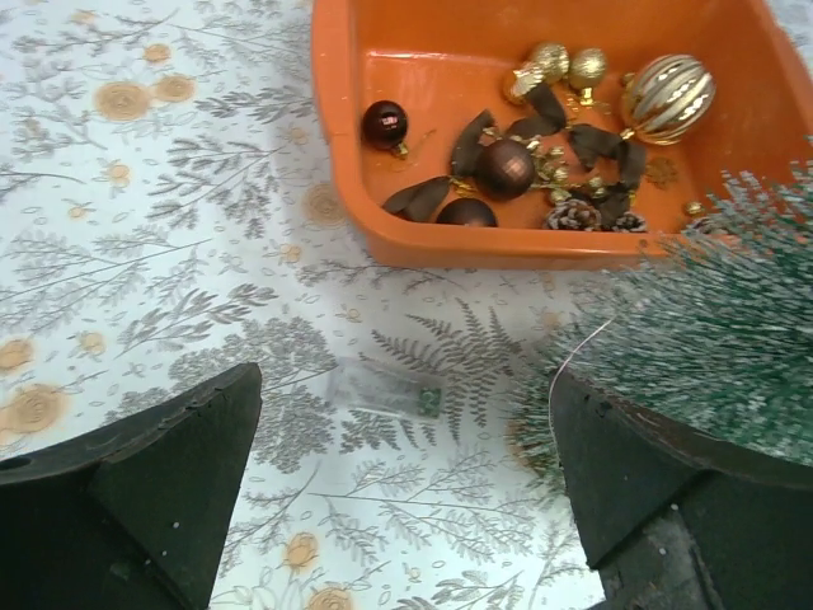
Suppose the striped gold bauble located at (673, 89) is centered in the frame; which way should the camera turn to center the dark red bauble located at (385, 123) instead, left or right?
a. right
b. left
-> b.
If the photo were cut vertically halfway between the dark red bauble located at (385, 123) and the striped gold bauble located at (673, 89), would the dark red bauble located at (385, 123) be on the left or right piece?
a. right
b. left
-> b.
